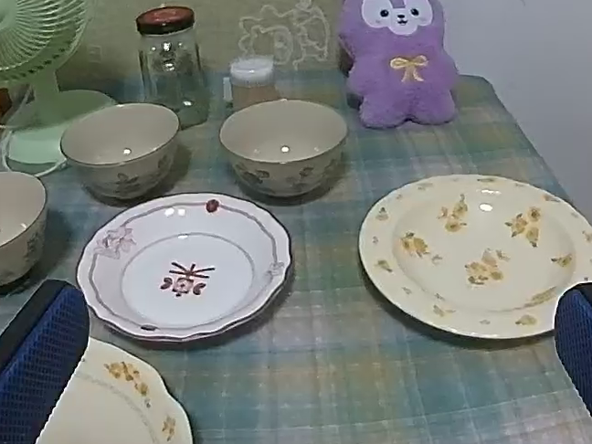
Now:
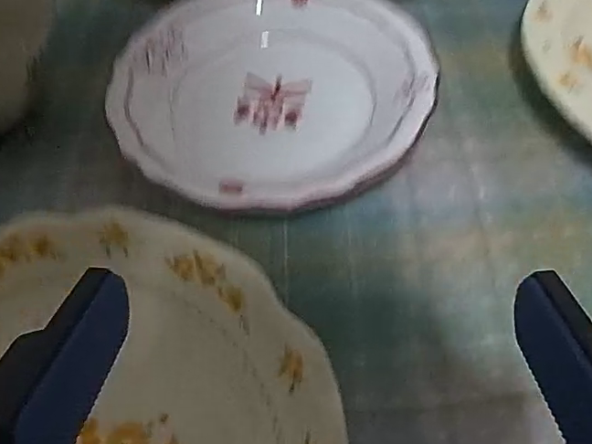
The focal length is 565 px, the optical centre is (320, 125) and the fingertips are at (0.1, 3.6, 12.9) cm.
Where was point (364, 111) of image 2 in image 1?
[246, 286]
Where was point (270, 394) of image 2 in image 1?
[158, 441]
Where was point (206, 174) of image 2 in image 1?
[137, 319]
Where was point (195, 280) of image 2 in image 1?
[122, 377]
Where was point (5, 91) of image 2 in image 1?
[12, 257]
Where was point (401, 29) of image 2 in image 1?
[273, 231]
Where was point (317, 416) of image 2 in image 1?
out of view
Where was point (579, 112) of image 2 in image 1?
[383, 287]
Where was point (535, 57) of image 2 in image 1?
[362, 249]
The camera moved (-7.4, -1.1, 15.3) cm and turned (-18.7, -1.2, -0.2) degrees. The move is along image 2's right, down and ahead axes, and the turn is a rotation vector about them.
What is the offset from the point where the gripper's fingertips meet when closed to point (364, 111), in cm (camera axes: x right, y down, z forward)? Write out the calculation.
Same point in image 1: (246, 286)
Lens distortion: small
Corrected for the turn = (246, 286) rotated by (18.7, 1.2, 0.2) degrees = (260, 97)
Disparity in x = 260 − 364 = -104 px
Pixels from centre = 260 − 320 = -60 px
Depth = (focal length × move right − pixels from centre × move ahead) / disparity = (565 × (-7.4) − (-60) × 15.3) / (-104) = (-4181 − (-918)) / (-104) = -3263 / (-104) = 31.4 cm
Right of the camera = (x − centre x) × depth / focal length = (364 − 320) × 31.4 / 565 = 2.4 cm
Down from the camera = (y − centre y) × depth / focal length = (111 − 125) × 31.4 / 565 = -0.8 cm
From the fingertips = (right, down, depth) − fingertips = (2.4, -0.8, 31.4) − (0.1, 3.6, 12.9) = (2.3, -4.4, 18.5) cm
If I closed now, would that point be between the fingertips? no
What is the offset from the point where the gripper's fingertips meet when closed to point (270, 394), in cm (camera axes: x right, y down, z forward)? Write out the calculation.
Same point in image 1: (158, 441)
Lens distortion: too large to triangulate
Depth ≈ 19.2 cm
Right of the camera ≈ -1.9 cm
Down from the camera ≈ 10.0 cm
From the fingertips = (right, down, depth) − fingertips = (-1.9, 10.0, 19.2) − (0.1, 3.6, 12.9) = (-2.0, 6.4, 6.3) cm
If I closed now, would that point be between the fingertips? no
